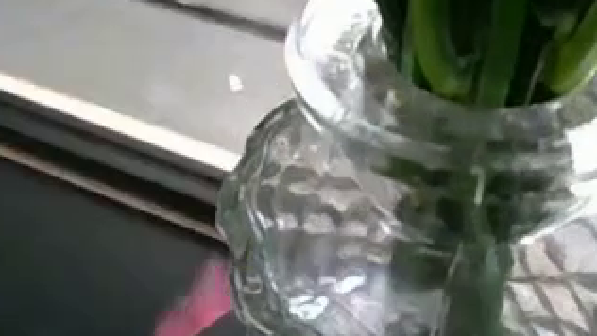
nearest pick (the spot at (369, 114), the spot at (76, 76)) - the spot at (369, 114)
the spot at (170, 42)-the spot at (505, 104) closer to camera - the spot at (505, 104)
shallower of the spot at (133, 221) and the spot at (427, 178) - the spot at (427, 178)
point-to-point distance the spot at (178, 40)–the spot at (133, 221) - 1.80 m
